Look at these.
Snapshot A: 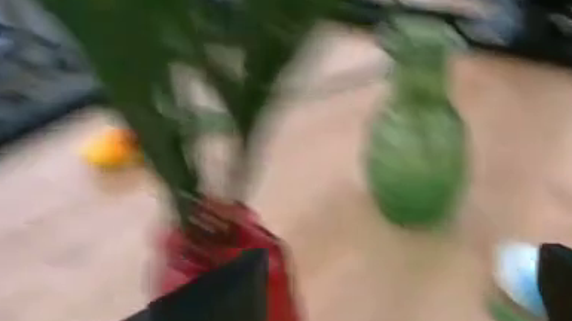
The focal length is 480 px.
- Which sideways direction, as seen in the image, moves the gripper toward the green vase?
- right
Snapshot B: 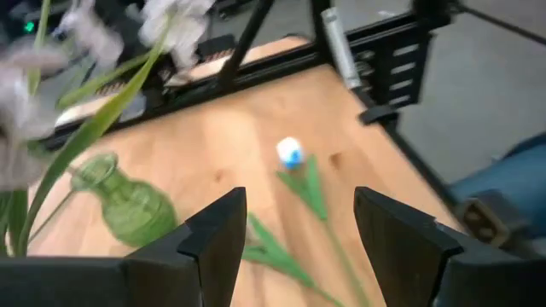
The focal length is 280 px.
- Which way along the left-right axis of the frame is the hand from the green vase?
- right
